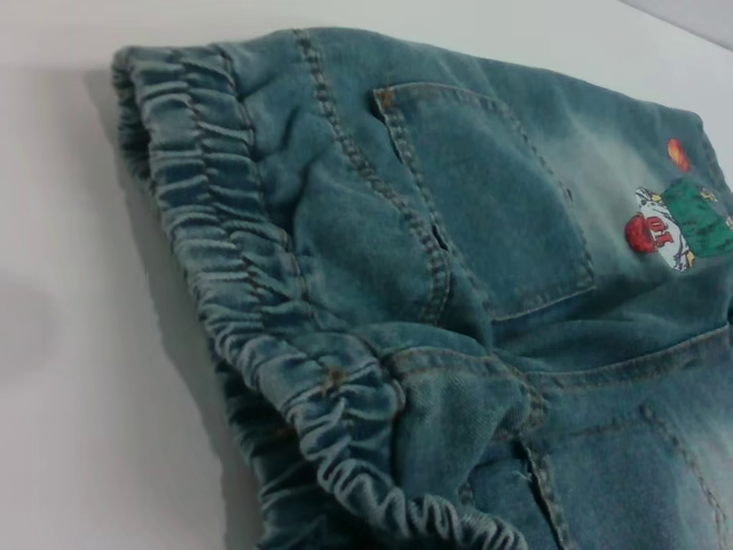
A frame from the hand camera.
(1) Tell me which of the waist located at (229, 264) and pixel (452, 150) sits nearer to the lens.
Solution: the waist located at (229, 264)
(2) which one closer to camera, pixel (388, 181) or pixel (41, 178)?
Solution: pixel (41, 178)
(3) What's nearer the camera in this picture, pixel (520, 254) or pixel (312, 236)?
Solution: pixel (312, 236)
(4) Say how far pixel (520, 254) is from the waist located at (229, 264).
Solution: approximately 16.5 cm
